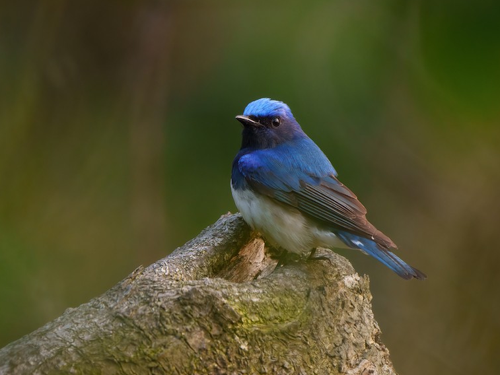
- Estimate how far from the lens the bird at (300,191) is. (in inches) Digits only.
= 19.9
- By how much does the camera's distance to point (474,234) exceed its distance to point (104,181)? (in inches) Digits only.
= 3.9
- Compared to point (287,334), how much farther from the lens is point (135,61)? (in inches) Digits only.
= 4.3
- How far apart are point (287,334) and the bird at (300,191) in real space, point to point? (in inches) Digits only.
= 5.0
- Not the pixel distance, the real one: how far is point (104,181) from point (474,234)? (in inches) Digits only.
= 9.0
